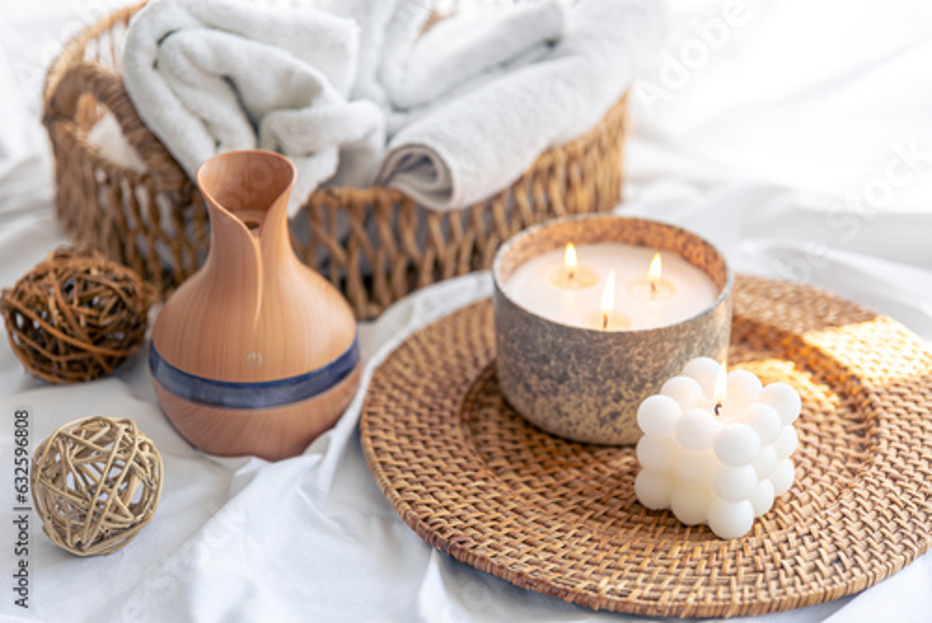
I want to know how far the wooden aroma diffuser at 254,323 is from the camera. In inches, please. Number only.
29
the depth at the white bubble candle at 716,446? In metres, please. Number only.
0.68
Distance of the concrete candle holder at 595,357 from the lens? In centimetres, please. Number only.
73
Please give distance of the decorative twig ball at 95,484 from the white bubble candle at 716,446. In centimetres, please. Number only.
27
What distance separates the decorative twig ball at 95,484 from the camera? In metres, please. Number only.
0.69
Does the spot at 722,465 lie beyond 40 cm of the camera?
Yes
